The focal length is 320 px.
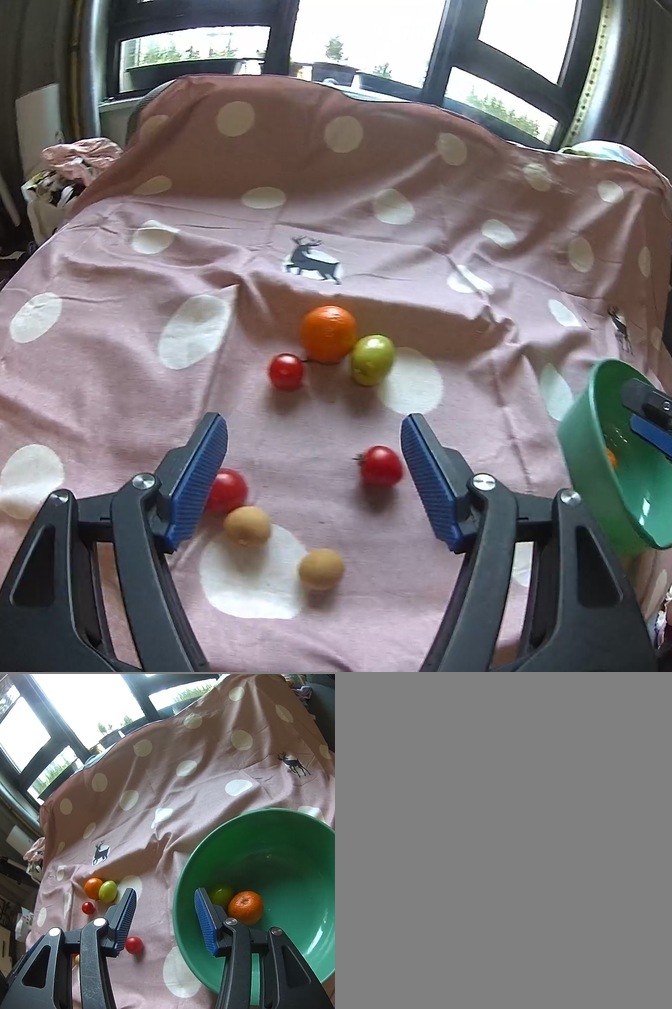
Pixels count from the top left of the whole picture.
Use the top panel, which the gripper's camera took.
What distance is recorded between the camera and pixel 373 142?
0.45 meters

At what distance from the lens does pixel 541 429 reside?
0.694ft

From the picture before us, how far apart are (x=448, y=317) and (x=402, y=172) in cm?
30.1

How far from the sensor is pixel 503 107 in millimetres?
935

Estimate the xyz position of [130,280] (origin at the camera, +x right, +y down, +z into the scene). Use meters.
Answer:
(-0.202, -0.055, 0.263)

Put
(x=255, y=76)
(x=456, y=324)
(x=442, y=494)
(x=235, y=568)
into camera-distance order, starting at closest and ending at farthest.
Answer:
(x=442, y=494) < (x=235, y=568) < (x=456, y=324) < (x=255, y=76)

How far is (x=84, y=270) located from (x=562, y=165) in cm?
83.0

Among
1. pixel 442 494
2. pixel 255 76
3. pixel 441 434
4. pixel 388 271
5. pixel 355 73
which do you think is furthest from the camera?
pixel 355 73

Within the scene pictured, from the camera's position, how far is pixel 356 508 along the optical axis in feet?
0.59

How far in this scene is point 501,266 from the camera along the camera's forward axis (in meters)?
0.43

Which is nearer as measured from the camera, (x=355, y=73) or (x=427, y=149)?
(x=427, y=149)

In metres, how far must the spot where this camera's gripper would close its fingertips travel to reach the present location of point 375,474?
0.08

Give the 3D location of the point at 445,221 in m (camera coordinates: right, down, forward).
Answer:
(0.170, -0.176, 0.445)

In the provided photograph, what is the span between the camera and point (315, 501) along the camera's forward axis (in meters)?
0.18

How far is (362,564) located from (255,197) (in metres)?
0.47

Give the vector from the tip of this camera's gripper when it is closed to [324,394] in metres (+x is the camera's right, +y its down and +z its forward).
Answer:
(-0.001, 0.008, 0.108)

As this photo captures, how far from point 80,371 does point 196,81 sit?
50.0 cm

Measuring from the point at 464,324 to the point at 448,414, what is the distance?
0.09 meters

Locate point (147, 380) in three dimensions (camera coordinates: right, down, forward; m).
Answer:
(-0.134, 0.032, 0.196)

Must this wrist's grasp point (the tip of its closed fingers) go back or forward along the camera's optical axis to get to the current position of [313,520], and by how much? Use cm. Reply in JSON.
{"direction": "forward", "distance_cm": 4.0}

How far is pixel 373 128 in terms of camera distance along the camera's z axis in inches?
17.65

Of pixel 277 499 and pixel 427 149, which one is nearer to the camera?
pixel 277 499

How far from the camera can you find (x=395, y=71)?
863 millimetres

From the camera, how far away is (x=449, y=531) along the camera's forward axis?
67 mm

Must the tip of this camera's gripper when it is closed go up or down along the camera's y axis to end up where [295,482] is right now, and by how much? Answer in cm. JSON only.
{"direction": "down", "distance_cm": 5.7}

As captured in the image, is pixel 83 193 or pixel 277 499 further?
pixel 83 193

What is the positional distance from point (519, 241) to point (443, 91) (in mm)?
813
